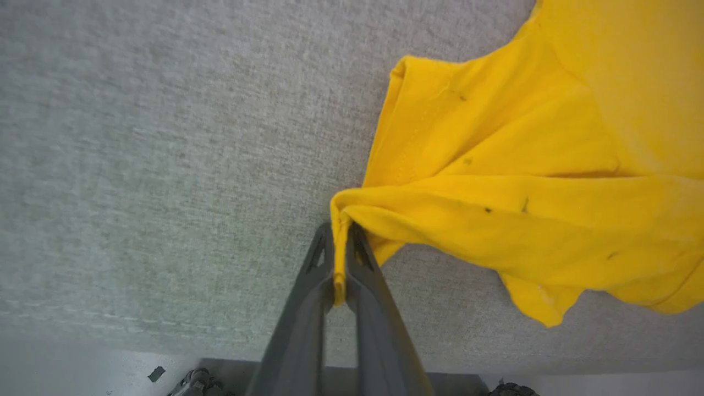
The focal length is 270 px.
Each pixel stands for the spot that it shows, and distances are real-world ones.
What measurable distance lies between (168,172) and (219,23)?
5.0 cm

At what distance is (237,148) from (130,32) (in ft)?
0.155

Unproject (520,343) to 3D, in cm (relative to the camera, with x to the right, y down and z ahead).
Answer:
(8.7, 7.8, 13.6)

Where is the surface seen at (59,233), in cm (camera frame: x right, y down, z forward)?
(-9.1, 1.3, 8.0)

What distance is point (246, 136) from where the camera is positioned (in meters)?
0.089

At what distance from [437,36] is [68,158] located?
0.133m

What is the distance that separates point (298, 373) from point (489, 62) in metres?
0.115

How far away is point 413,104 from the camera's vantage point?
95 mm

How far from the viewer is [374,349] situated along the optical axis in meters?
0.058

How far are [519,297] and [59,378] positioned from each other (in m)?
0.186

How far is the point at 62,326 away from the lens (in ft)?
0.286

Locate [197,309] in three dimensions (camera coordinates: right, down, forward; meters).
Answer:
(-0.054, 0.042, 0.094)

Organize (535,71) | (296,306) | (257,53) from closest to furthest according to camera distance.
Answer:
1. (296,306)
2. (257,53)
3. (535,71)

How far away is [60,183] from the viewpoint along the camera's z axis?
79 mm

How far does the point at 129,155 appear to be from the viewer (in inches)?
3.21

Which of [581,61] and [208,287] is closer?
[208,287]

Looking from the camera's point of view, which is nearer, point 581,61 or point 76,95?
point 76,95

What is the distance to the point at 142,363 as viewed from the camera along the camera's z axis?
0.097m

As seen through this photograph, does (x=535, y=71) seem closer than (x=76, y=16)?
No

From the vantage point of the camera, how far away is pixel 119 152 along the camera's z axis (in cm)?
8.1

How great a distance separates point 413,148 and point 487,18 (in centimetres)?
6.7

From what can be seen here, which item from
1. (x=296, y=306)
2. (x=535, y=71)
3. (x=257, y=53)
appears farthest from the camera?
(x=535, y=71)

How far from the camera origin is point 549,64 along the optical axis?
0.112 metres
